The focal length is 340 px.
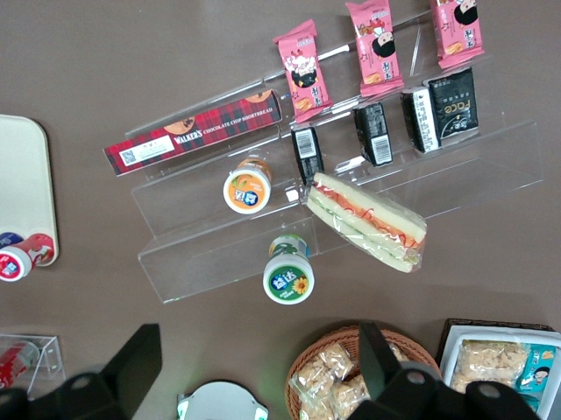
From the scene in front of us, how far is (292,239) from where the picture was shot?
0.42m

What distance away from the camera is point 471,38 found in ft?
1.43

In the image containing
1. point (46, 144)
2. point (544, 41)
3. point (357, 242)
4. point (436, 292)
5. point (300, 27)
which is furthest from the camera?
point (436, 292)

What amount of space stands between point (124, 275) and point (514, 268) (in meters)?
0.71

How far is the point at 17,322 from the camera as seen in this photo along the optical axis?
26.20 inches

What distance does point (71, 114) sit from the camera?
1.774ft

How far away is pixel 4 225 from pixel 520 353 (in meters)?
0.94

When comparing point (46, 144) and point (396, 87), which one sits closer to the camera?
point (396, 87)

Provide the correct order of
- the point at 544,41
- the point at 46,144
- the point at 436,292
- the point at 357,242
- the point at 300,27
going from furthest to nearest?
the point at 436,292
the point at 46,144
the point at 544,41
the point at 300,27
the point at 357,242

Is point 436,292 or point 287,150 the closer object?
point 287,150

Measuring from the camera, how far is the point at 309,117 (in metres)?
0.48

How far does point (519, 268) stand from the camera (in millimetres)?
601

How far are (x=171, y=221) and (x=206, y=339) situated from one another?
0.831 feet

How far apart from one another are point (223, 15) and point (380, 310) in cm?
56.6

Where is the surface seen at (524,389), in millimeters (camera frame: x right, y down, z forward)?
(440, 329, 614)

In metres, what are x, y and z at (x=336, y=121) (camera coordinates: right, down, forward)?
(0.081, -0.141, 0.530)

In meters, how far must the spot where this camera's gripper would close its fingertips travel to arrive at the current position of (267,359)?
0.58

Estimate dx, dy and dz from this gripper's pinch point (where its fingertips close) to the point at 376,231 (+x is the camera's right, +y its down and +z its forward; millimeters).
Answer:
(104, -32, 191)

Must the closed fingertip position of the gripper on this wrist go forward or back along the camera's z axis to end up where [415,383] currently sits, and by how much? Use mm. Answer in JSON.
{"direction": "back", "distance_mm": 62}

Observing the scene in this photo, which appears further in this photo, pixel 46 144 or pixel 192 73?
pixel 46 144

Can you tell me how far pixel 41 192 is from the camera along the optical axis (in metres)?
0.58

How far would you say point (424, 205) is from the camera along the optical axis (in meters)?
0.57

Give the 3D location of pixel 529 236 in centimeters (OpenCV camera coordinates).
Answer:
(42.7, 4.6, 58.2)

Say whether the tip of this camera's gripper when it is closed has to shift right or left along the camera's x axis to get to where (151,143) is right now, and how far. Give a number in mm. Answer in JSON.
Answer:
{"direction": "left", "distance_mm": 165}

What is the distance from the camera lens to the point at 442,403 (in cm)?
9.1

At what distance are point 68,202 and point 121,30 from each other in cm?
30.2

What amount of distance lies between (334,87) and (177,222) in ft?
1.13
